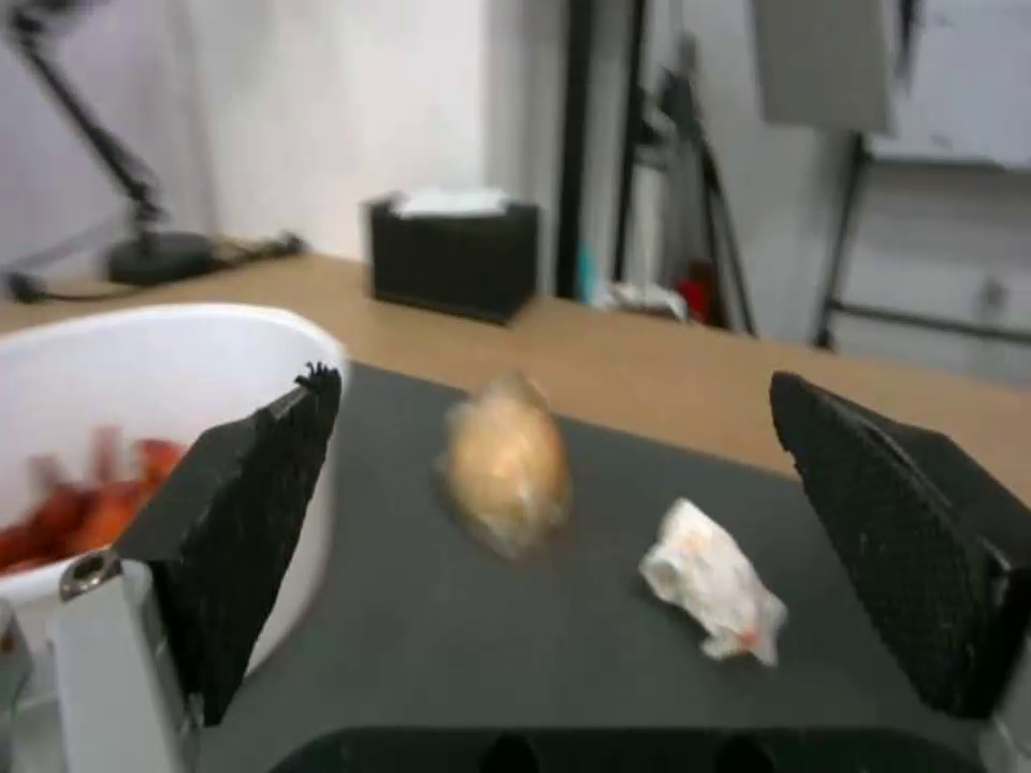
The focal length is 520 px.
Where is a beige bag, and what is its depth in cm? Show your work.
Pixel: (504, 464)
Opposite edges: (450, 498), (562, 440)
Span in pixels = √((562 − 450)² + (498 − 440)²) = 126 px
Physical span ≈ 8.3 cm
Depth = focal length × physical span / span in pixels = 520 × 8.3 / 126 = 34.3 cm
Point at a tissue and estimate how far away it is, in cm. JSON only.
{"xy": [710, 580], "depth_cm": 28.1}
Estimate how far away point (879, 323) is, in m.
2.537
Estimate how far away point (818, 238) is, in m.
2.528
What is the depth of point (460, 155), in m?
0.741
